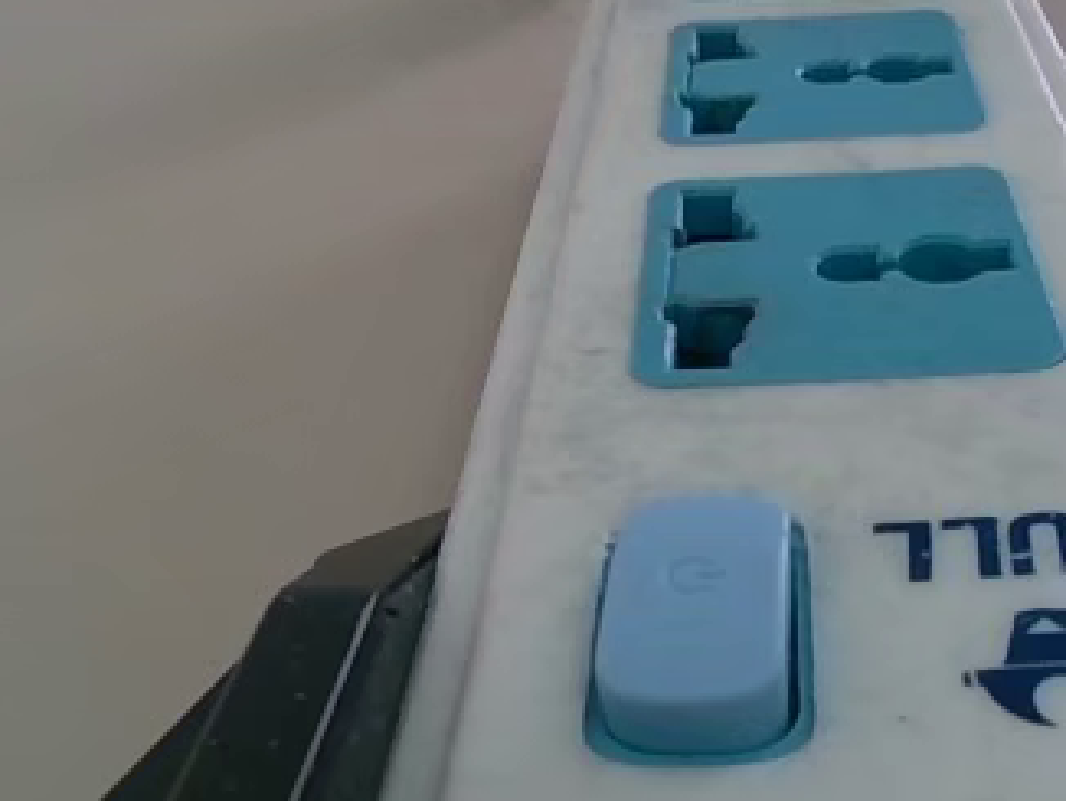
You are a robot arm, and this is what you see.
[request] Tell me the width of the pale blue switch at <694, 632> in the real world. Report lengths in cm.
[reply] roughly 1.0 cm
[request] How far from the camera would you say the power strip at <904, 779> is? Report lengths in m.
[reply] roughly 0.065 m
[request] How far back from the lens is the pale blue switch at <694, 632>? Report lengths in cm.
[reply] roughly 6.9 cm
